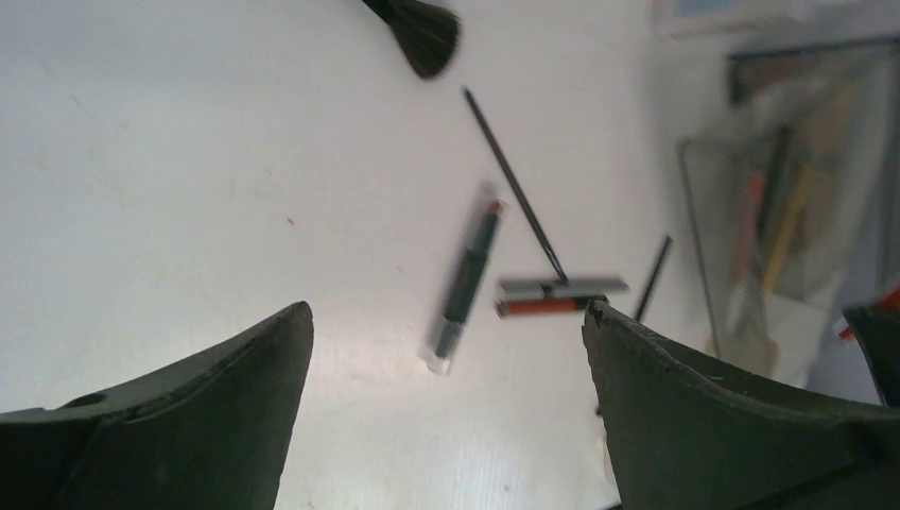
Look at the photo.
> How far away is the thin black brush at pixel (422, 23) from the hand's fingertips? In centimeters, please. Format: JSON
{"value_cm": 16.5}
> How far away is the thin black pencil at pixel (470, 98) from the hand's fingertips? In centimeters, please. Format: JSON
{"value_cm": 17.1}
